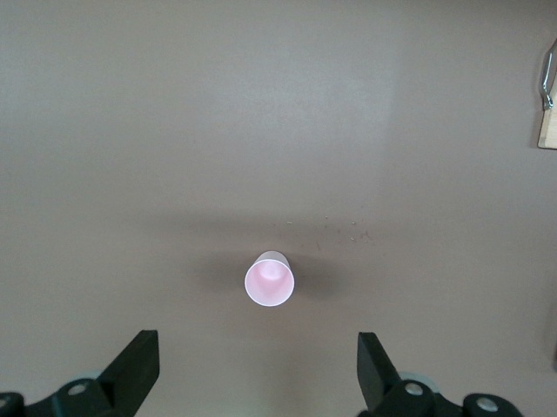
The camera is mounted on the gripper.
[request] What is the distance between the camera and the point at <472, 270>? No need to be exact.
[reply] About 60 centimetres
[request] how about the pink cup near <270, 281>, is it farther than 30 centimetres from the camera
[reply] Yes
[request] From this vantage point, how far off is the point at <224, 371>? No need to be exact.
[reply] About 64 centimetres
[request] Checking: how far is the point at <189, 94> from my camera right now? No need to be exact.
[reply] About 55 centimetres
